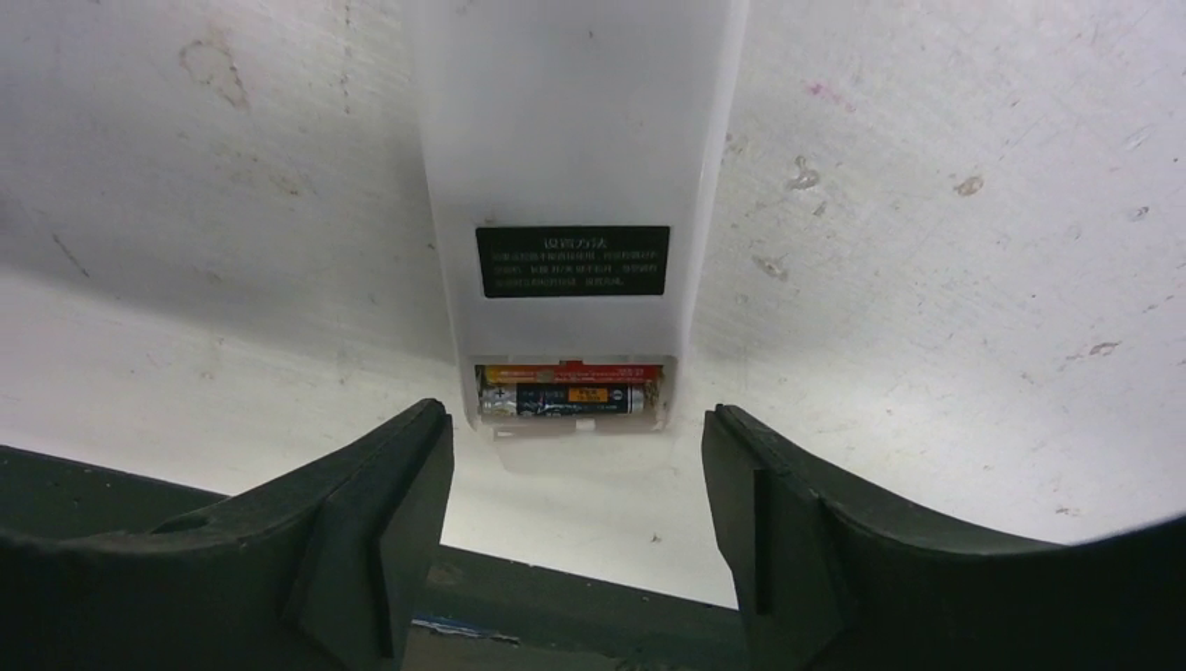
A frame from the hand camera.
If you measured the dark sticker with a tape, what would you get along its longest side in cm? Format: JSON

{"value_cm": 3.7}

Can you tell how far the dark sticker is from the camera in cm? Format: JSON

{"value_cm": 12.1}

